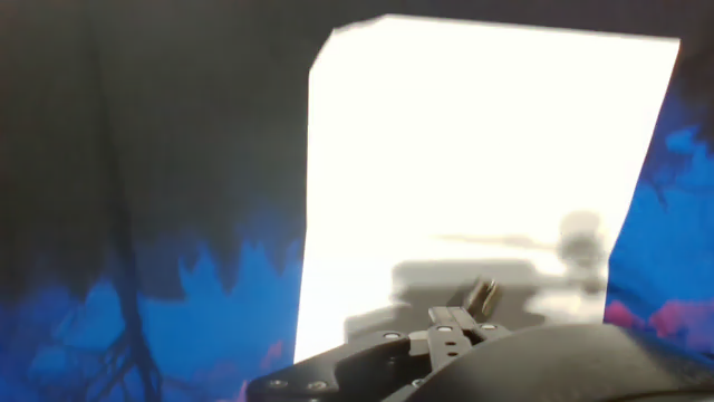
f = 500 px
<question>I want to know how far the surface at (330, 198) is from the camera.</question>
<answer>Around 14.0 inches.</answer>
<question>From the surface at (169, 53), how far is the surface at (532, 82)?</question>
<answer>Around 10.0 inches.</answer>
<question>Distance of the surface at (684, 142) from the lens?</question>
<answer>Around 13.7 inches.</answer>
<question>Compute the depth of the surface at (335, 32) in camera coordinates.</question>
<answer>Around 13.9 inches.</answer>
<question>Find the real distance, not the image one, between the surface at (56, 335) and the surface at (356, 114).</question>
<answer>Around 10.5 inches.</answer>
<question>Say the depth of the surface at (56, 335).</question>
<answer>Around 14.4 inches.</answer>
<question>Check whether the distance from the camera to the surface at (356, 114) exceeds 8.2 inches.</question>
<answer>Yes.</answer>
